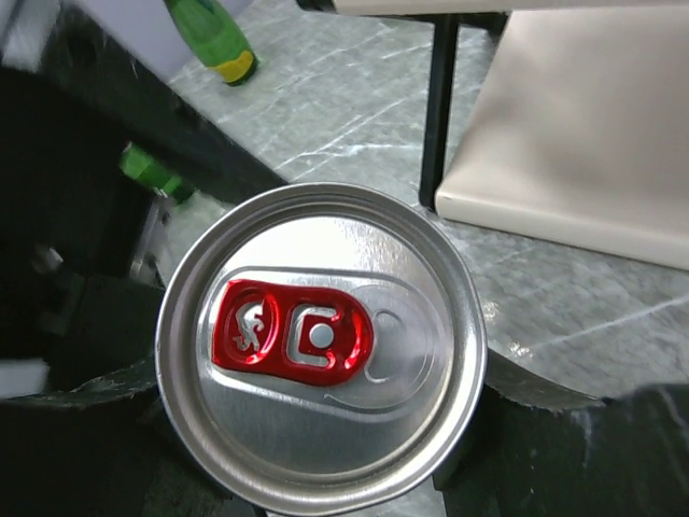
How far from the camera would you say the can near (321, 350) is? 7.4 cm
